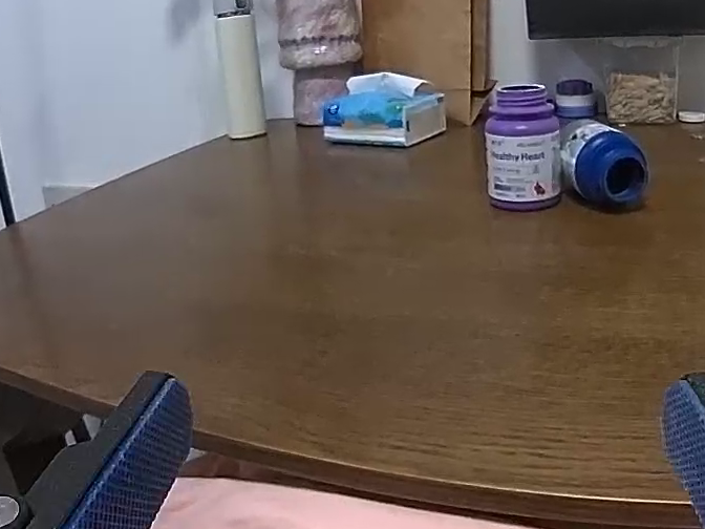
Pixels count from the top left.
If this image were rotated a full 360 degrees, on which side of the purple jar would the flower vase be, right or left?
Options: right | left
left
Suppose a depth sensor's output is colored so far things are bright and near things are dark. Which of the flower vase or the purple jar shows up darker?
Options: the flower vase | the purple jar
the purple jar
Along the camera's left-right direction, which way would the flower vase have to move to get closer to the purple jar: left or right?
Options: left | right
right
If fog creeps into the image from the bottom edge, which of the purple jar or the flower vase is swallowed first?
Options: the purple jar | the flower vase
the purple jar
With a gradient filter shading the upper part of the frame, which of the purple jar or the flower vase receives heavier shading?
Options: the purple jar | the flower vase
the flower vase
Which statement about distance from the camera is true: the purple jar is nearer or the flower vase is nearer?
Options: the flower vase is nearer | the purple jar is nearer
the purple jar is nearer
